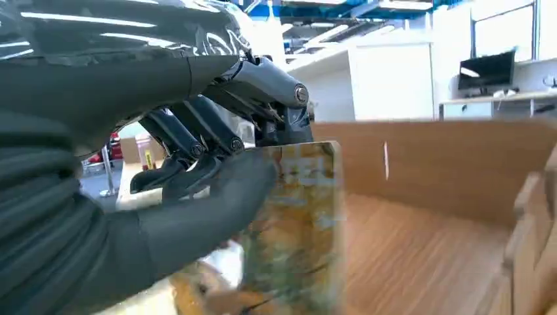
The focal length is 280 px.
closest to cam between the point at column 542, row 121 and the point at column 366, row 201? -> The point at column 542, row 121.
Need depth of the point at column 524, row 122 from the camera. -> Roughly 13.9 centimetres.
What's the z-distance of the point at column 344, row 140 from the camera? -> Roughly 25.4 centimetres.
